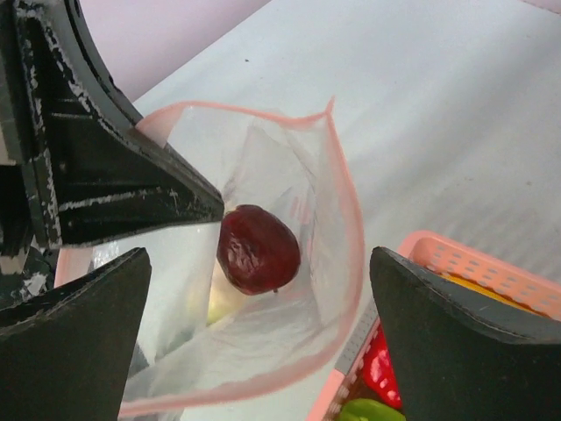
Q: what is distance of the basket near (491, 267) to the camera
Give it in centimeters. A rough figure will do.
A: 32 centimeters
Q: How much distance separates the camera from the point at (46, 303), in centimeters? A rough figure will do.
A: 9 centimeters
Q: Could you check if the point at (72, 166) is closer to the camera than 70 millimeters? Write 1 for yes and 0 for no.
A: 0
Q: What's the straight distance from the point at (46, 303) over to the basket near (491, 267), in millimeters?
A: 331 millimeters
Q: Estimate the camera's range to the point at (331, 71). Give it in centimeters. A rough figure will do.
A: 57 centimeters
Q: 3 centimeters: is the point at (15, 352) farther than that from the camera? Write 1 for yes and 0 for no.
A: 1
